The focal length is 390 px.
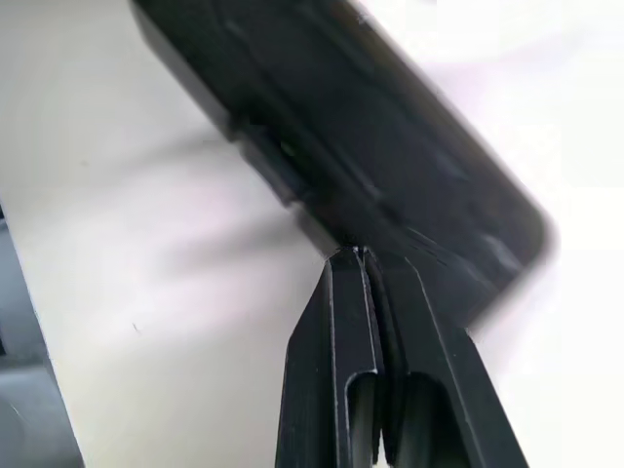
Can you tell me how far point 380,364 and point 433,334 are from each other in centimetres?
1.0

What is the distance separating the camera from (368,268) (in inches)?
3.09

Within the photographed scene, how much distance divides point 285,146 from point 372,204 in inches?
1.25

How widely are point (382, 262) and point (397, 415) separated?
28 millimetres

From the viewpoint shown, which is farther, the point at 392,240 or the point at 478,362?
the point at 392,240

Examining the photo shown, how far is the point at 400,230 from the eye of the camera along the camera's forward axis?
0.109 meters

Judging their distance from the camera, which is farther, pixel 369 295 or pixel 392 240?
pixel 392 240

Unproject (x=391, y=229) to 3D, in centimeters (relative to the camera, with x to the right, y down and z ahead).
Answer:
(2.4, -0.1, 10.9)

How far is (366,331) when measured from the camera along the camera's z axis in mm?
63

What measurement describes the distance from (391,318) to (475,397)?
0.054 feet

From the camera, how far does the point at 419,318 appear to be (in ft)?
0.211

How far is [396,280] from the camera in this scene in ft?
0.235

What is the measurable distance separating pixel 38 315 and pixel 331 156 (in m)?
0.135

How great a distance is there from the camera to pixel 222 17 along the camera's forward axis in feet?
0.392

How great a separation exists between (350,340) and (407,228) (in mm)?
56

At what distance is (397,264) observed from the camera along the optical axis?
0.251 feet

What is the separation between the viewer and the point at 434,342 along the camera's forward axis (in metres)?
0.061

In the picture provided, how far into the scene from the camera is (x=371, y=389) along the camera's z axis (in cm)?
5.9

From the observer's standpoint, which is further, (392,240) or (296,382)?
(392,240)

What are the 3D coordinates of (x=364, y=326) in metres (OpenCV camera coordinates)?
(0.009, 0.015, 0.064)

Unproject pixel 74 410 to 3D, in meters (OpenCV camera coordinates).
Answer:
(-0.090, 0.068, 0.148)
